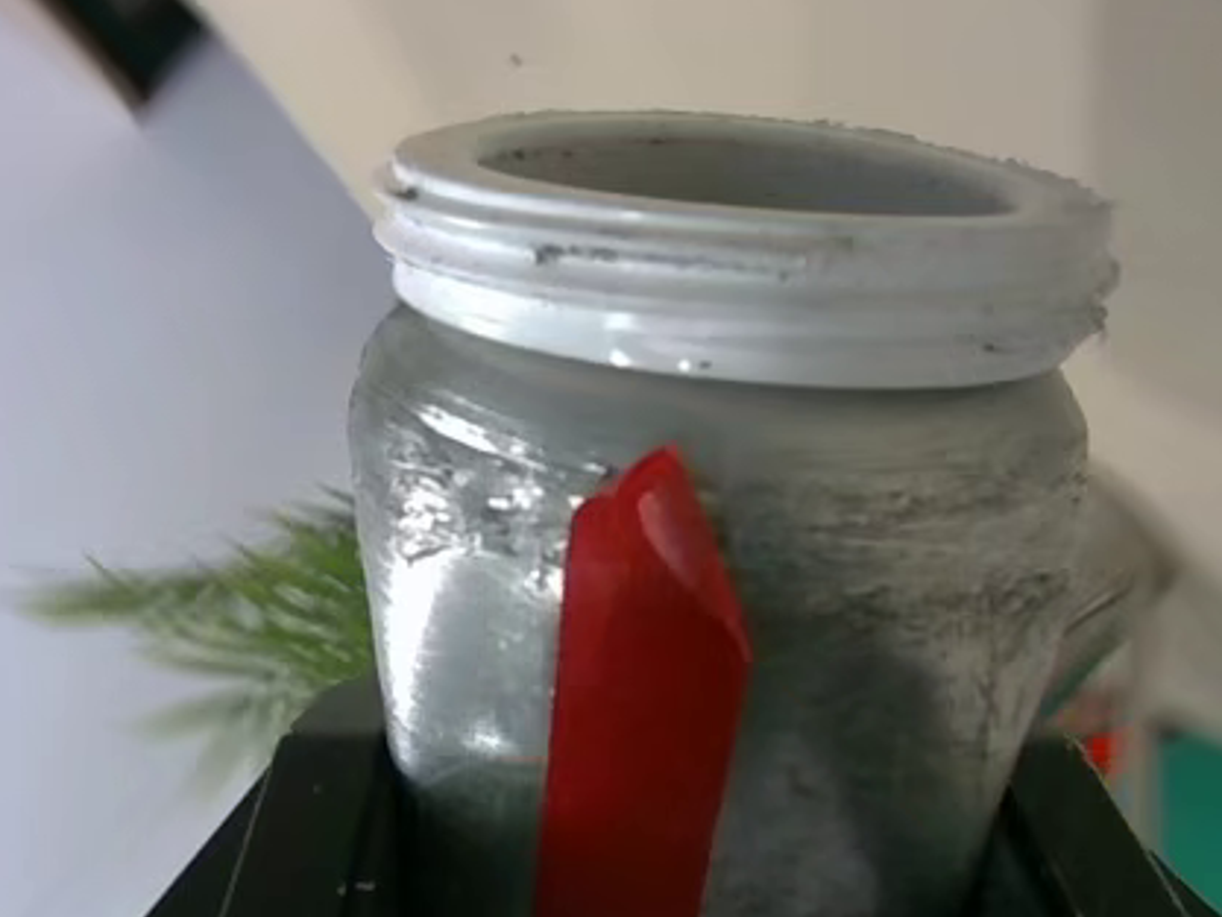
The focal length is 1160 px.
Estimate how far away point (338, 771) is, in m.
0.075
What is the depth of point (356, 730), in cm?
7.9
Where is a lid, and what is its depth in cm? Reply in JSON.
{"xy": [652, 241], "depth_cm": 5.7}
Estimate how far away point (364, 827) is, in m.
0.070
